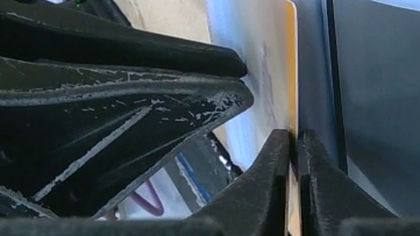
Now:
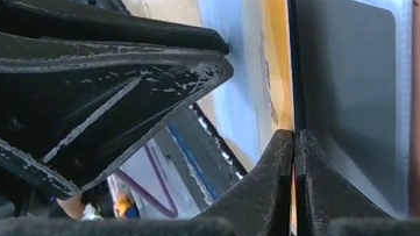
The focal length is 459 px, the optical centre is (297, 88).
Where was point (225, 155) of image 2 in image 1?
[222, 159]
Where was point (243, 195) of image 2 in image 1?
on the gripper
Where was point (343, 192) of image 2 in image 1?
on the gripper
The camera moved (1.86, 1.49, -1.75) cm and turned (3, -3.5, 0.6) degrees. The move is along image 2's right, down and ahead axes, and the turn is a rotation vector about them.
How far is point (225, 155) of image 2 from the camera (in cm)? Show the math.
Match in image 1: (222, 159)
Lens distortion: small
Corrected for the turn = (222, 159) rotated by (-3, 3.5, -0.6) degrees = (251, 184)
Shift in y = 184 − 155 = 29 px
Pixels from centre = 184 − 88 = 96 px
Depth = (focal length × move down − pixels from centre × move ahead) ÷ shift = (459 × 1.49 − 96 × (-1.75)) ÷ 29 = (683.91 − (-168)) ÷ 29 = 851.91 ÷ 29 = 29.4 cm
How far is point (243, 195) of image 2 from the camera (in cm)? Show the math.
Match in image 1: it moves with the camera, so can't triangulate
Depth by eye ≈ 9.0 cm
